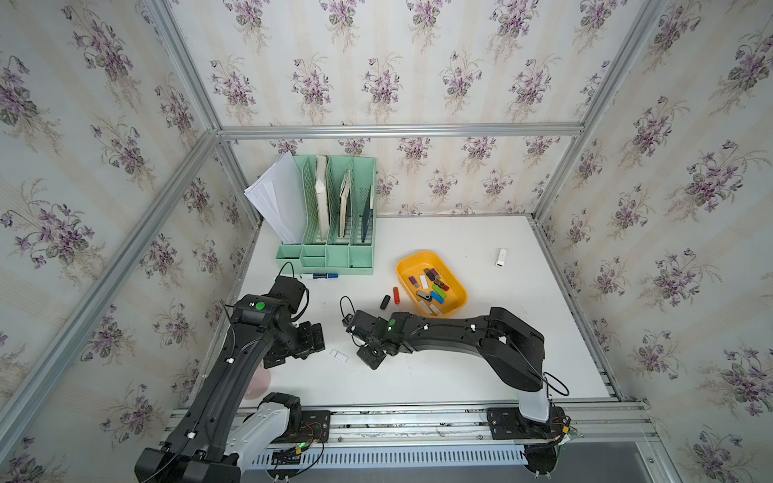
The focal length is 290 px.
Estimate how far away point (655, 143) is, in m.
0.75
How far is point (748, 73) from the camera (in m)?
0.56
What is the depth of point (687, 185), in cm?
67.3
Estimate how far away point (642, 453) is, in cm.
72.4
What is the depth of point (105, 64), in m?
0.60
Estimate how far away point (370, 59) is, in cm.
83.9
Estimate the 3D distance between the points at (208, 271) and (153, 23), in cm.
66.6
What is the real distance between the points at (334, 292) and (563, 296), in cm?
79.1
